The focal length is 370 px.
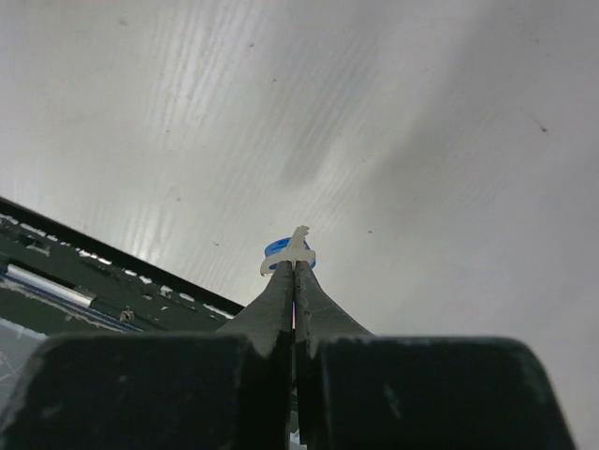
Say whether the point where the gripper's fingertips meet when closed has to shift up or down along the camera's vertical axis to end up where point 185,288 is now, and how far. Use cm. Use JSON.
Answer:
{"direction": "down", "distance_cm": 3.1}

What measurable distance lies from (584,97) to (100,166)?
0.278 metres

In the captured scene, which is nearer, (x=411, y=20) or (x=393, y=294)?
(x=411, y=20)

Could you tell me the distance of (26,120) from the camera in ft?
0.738

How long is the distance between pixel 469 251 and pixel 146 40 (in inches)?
8.91

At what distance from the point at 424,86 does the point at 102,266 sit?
0.832 ft

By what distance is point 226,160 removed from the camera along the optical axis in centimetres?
22.2

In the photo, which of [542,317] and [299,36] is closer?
[299,36]

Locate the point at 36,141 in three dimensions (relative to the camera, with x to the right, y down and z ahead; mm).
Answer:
(-168, -54, 231)

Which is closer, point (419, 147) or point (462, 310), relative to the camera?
point (419, 147)

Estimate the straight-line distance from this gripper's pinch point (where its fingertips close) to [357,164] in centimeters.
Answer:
9.0

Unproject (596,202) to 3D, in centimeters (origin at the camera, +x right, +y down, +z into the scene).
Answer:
(17.1, -1.3, 20.8)

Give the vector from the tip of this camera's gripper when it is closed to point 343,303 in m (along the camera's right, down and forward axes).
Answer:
(0.034, 0.040, 0.119)

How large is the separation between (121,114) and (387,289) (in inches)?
8.09

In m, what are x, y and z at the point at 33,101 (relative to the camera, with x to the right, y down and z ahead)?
(-0.160, -0.075, 0.218)

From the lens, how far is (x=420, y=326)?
0.891 ft

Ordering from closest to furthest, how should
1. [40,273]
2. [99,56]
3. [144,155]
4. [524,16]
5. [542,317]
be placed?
[524,16] → [99,56] → [144,155] → [542,317] → [40,273]

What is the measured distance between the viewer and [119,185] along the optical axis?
0.240m

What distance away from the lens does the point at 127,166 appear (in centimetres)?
23.3

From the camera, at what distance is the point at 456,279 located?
246 mm

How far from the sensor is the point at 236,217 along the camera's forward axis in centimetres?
24.2

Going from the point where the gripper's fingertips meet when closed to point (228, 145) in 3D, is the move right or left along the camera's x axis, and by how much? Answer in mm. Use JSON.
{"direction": "left", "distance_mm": 40}

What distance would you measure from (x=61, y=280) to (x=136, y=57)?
0.197 metres

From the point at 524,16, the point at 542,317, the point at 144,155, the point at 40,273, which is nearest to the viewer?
the point at 524,16

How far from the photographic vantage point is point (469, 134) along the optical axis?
0.197 m

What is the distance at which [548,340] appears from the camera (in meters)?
0.264

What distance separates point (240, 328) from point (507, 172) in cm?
18.8
